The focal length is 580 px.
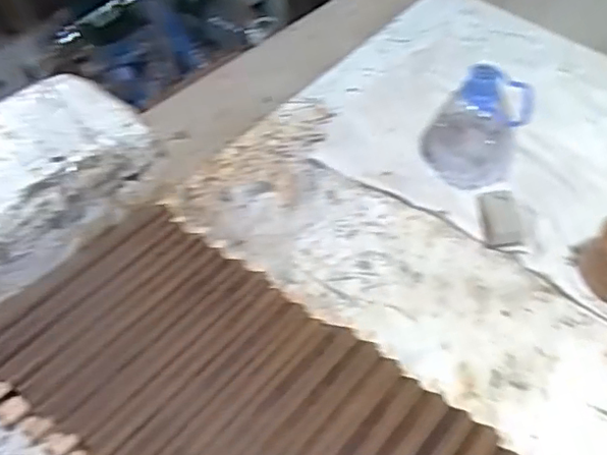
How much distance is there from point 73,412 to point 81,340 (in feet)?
0.21

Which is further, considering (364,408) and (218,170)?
(218,170)

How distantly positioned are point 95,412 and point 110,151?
0.25 m

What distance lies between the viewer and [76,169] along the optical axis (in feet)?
1.87

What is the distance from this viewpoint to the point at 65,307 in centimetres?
52.6

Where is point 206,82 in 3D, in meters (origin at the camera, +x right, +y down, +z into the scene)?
(-0.118, -0.186, 0.810)

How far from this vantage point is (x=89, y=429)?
1.497ft

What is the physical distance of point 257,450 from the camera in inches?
16.85

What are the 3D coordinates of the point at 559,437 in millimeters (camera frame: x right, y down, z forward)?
(220, 181, 458)

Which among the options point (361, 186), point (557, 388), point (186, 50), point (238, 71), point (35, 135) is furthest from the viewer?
point (186, 50)

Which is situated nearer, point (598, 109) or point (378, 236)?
point (378, 236)

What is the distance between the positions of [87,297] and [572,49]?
2.390 ft

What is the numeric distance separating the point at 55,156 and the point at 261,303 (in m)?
0.23

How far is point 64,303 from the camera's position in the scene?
53.0 centimetres

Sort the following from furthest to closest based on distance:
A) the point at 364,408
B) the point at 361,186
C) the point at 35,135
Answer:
the point at 361,186 > the point at 35,135 > the point at 364,408

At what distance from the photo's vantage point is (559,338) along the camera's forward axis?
518 mm

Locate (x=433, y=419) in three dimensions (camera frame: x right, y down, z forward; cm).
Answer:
(10.1, 15.0, 43.0)

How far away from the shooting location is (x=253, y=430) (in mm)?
439

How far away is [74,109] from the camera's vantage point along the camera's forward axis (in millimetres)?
609

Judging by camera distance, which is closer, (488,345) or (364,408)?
(364,408)

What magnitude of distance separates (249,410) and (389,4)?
0.75m

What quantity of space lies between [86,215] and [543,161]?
0.49 meters

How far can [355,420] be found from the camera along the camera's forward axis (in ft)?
1.42
